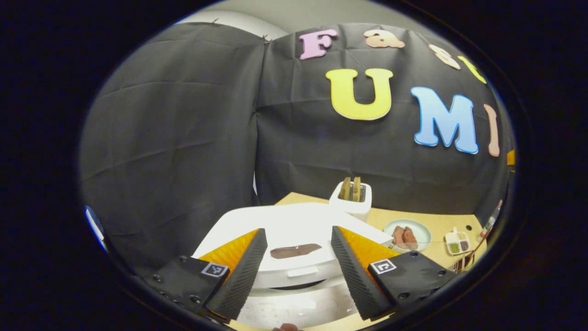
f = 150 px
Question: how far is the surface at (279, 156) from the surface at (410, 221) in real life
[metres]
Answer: 0.863 m

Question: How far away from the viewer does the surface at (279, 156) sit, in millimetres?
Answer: 939 mm

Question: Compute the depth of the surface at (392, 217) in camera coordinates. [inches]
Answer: 22.7 in

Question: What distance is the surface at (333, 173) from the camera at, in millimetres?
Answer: 770 mm

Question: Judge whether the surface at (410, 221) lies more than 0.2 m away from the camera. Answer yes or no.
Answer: yes

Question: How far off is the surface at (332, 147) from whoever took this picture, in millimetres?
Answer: 735 mm

